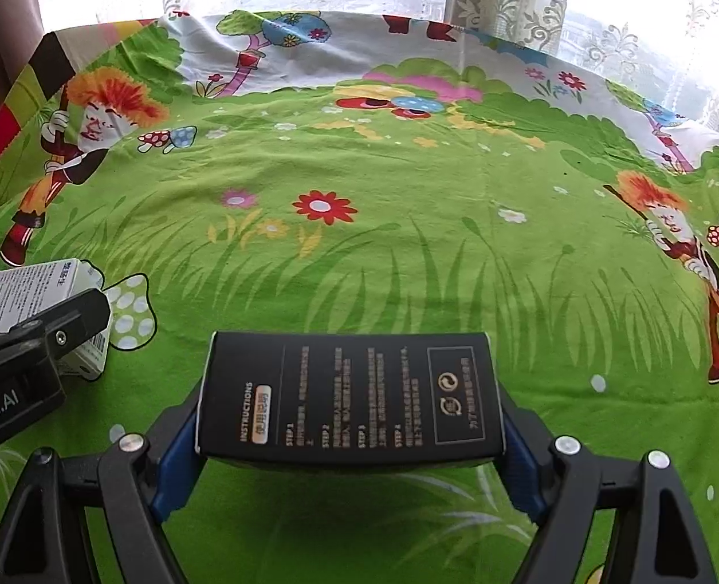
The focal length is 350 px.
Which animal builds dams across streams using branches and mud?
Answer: The beaver
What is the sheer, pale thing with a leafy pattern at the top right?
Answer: It looks like a lace curtain hanging in front of a window.
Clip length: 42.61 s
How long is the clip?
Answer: 42.61 s
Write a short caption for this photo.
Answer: A gripper holds a small carton over a colourful cartoon-print cloth near a bright window.
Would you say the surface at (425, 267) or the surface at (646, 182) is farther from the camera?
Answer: The surface at (646, 182)
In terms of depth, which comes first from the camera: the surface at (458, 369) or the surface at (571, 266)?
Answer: The surface at (458, 369)
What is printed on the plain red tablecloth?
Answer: The cloth isn't plain red; it is mostly green and printed with cartoon figures, flowers and mushrooms.
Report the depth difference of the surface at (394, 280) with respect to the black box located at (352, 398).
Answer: About 95 mm
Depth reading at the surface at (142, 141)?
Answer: About 262 mm
